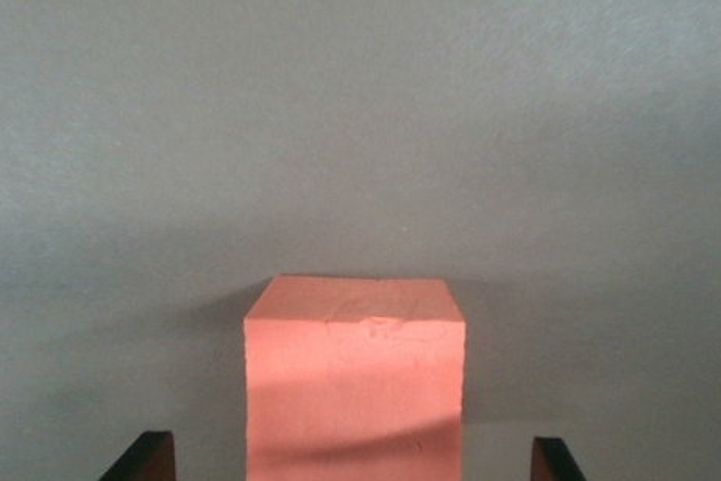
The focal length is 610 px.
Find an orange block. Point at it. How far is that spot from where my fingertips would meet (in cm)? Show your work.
Where the fingertips would meet: at (354, 471), depth ≈ 16.4 cm
Orange block: at (353, 361), depth ≈ 17.1 cm
Ahead = object depth - fingertip depth = 17.1 - 16.4 = 0.7 cm
Right of the fingertips ≈ -0.1 cm
Down from the fingertips ≈ -2.9 cm
Straight-line distance = √(ahead² + right² + down²) = √(0.7² + (-0.1)² + (-2.9)²) = 3.0 cm
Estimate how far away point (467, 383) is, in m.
0.231
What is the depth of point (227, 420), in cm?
23.0
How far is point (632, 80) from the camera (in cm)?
21.6
